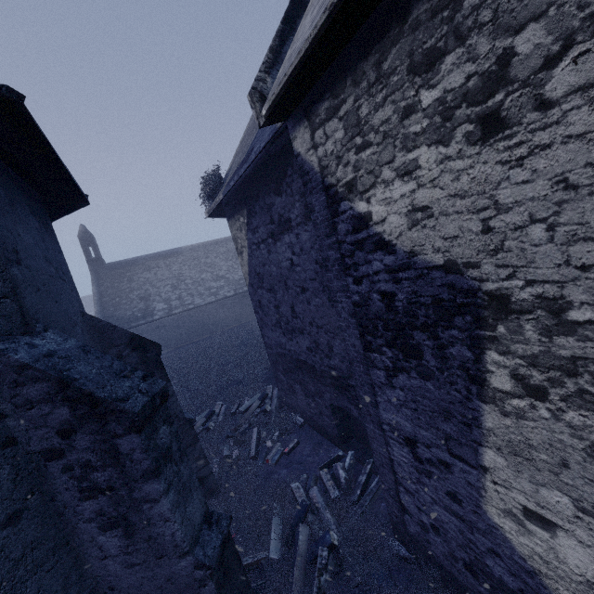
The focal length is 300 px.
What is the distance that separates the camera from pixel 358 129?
2975 mm

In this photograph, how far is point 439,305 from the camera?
9.12 feet

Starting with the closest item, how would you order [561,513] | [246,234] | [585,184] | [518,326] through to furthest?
[585,184] < [518,326] < [561,513] < [246,234]

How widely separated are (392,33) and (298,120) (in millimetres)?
1589

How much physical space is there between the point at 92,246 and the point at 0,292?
3106 centimetres

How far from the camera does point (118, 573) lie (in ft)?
10.3

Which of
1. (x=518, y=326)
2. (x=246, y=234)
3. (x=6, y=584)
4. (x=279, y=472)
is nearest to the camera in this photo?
(x=518, y=326)

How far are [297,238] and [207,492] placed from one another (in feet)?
19.7

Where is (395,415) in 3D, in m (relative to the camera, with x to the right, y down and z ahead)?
(1.30, 1.55, 3.89)

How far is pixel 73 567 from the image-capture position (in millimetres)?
3045

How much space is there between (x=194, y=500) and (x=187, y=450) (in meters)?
3.34

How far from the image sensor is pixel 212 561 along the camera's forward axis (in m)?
3.19

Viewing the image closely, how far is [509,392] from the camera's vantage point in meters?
2.45

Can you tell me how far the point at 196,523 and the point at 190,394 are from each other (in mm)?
11170

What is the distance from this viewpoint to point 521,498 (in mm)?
2654

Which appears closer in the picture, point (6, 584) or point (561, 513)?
point (561, 513)

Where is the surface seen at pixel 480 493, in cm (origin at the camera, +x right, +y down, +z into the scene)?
(188, 201, 305)

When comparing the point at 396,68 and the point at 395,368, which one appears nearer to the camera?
the point at 396,68

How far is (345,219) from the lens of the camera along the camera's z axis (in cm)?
357

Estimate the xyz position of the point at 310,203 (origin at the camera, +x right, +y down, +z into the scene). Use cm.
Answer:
(19, -129, 411)

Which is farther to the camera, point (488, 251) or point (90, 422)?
point (90, 422)

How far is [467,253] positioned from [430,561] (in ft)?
14.9

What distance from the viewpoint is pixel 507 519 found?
285cm
